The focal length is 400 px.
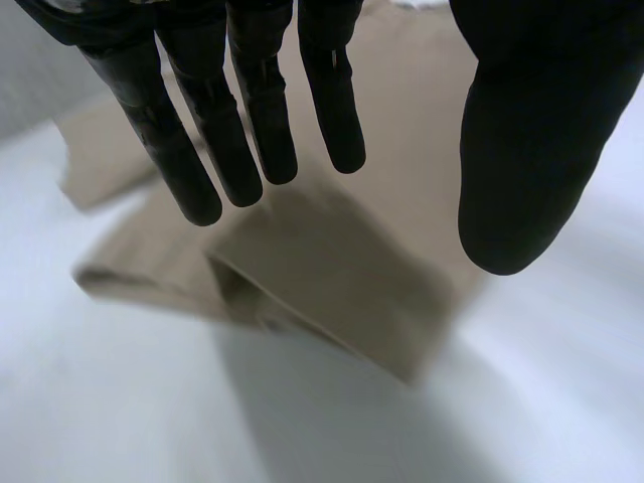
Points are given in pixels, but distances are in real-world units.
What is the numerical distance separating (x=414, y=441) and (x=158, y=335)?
193mm

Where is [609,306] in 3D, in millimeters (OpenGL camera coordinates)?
(174, -37, -237)

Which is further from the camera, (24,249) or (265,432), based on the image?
(24,249)

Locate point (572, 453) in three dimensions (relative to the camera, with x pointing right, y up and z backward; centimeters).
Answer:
(12.2, -10.2, -19.1)

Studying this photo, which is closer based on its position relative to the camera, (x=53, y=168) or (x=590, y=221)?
(x=590, y=221)

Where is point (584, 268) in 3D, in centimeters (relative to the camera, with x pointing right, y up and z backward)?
(17.1, -1.5, -25.7)

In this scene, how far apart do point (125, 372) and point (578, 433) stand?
0.278 metres

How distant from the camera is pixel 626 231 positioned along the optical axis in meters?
0.270

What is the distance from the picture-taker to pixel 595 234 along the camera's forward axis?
0.893ft

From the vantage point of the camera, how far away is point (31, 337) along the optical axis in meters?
0.309

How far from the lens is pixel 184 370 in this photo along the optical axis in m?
0.270

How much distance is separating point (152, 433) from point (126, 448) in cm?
1.6

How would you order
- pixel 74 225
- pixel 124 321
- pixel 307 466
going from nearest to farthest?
1. pixel 307 466
2. pixel 124 321
3. pixel 74 225

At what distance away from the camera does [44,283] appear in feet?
1.163

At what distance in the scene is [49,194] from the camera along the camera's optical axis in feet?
1.601

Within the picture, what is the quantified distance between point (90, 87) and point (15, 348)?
512 mm

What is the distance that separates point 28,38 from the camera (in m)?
0.588

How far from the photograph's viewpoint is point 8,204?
19.51 inches

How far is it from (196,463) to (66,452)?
0.281ft

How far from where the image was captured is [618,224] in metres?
0.275

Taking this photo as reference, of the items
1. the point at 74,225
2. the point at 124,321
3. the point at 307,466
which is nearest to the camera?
the point at 307,466

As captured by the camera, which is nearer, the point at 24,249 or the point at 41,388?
the point at 41,388

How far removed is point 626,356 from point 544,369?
0.044 meters
